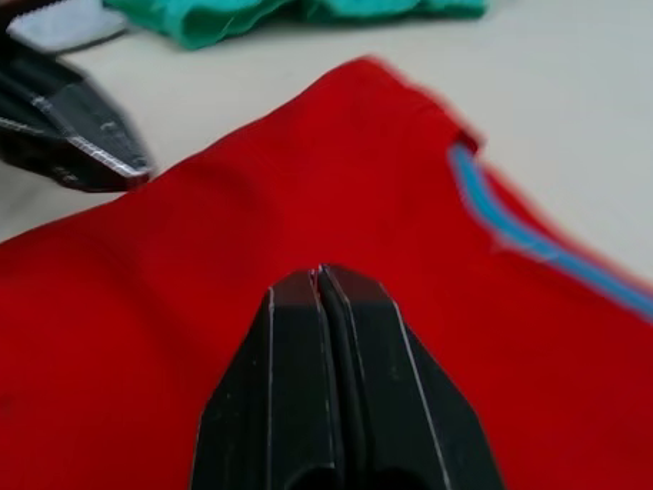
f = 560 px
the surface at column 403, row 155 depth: 0.20 m.
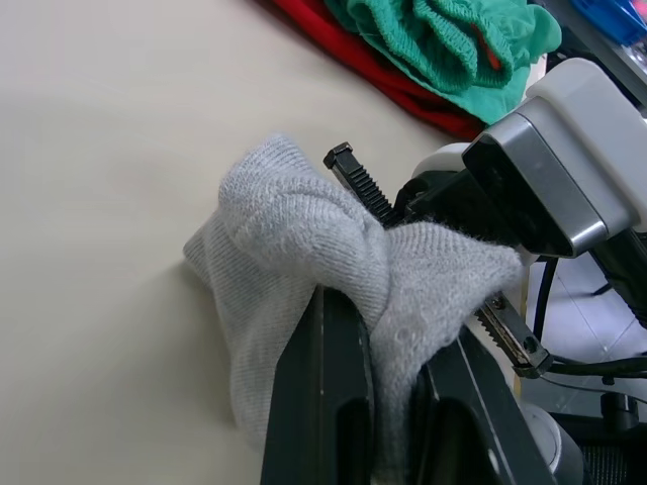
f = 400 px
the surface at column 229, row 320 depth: 0.11 m.
